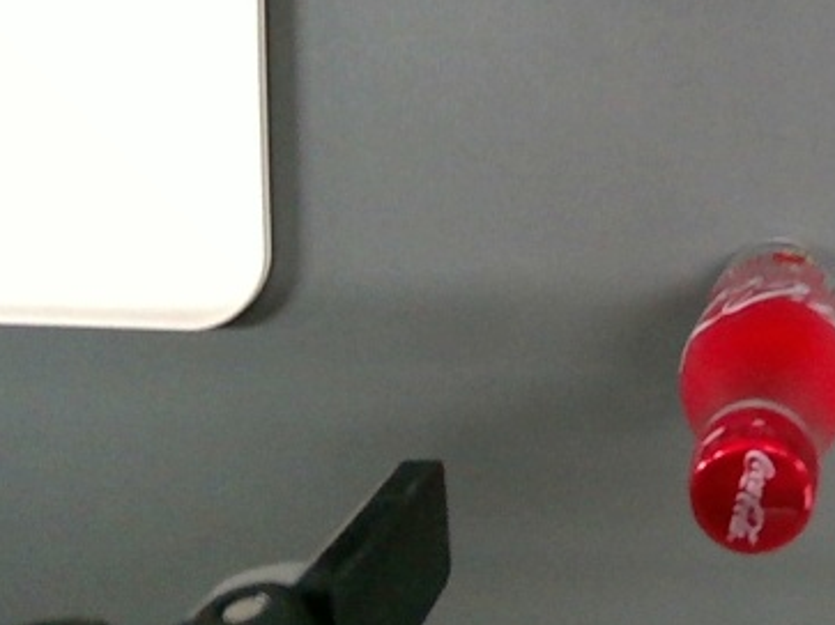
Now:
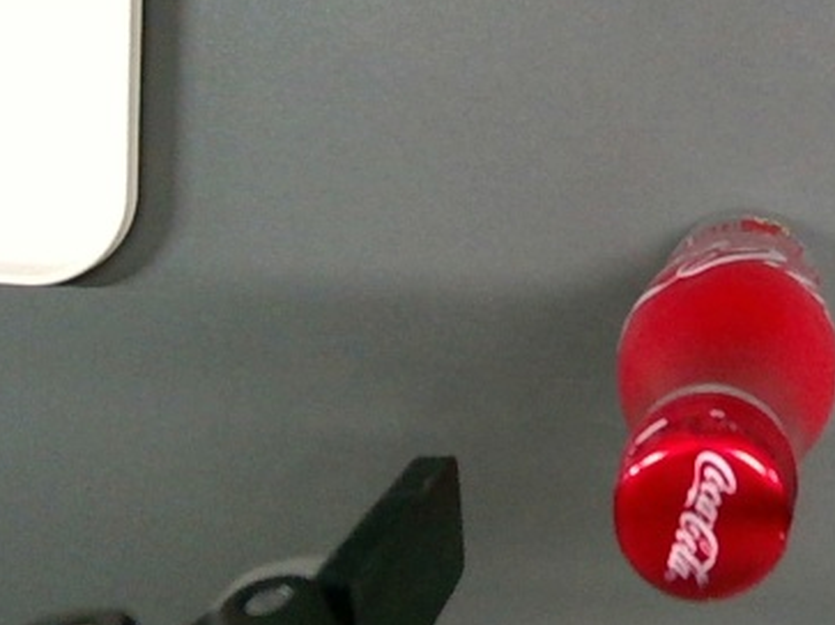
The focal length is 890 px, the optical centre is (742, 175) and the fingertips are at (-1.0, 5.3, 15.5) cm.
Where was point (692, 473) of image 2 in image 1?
[743, 465]
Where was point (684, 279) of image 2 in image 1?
[729, 314]
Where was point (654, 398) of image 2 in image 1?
[713, 411]
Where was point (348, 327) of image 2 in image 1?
[447, 351]
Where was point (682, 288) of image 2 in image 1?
[728, 322]
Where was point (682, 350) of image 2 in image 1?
[731, 373]
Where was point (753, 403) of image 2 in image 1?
[785, 414]
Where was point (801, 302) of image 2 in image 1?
[821, 330]
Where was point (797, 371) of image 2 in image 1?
[819, 385]
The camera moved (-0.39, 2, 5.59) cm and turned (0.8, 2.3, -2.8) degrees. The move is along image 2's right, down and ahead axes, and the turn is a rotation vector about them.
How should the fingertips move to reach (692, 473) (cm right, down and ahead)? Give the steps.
Match in image 1: (743, 465)
Lens distortion: small
Corrected for the turn = (743, 465) rotated by (-0.8, -2.3, 2.8) degrees = (693, 478)
Disparity in y = 478 - 473 = 5 px, too small to triangulate
Depth by eye: about 13.0 cm
Right of the camera = (x - centre x) * depth / focal length = (692 - 742) * 13.0 / 890 = -0.7 cm
Down from the camera = (y - centre y) * depth / focal length = (473 - 175) * 13.0 / 890 = 4.4 cm
From the fingertips = (right, down, depth) - fingertips = (-0.7, 4.4, 13.0) - (-1.0, 5.3, 15.5) = (0.3, -0.9, -2.5) cm
Between the fingers? maybe
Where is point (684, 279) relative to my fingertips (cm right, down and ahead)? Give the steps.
Match in image 1: (729, 314)
Lens distortion: small
Corrected for the turn = (729, 314) rotated by (-0.8, -2.3, 2.8) degrees = (686, 325)
Disparity in y = 325 - 279 = 46 px
Pixels from centre = 325 - 175 = 150 px
Depth = (focal length * move down - pixels from centre * move ahead) / disparity = (890 * 2 - 150 * 5.59) / 46 = (1780 - 838.5) / 46 = 941.5 / 46 = 20.5 cm
Right of the camera = (x - centre x) * depth / focal length = (684 - 742) * 20.5 / 890 = -1.3 cm
Down from the camera = (y - centre y) * depth / focal length = (279 - 175) * 20.5 / 890 = 2.4 cm
From the fingertips = (right, down, depth) - fingertips = (-1.3, 2.4, 20.5) - (-1.0, 5.3, 15.5) = (-0.3, -2.9, 5.0) cm
Between the fingers? no
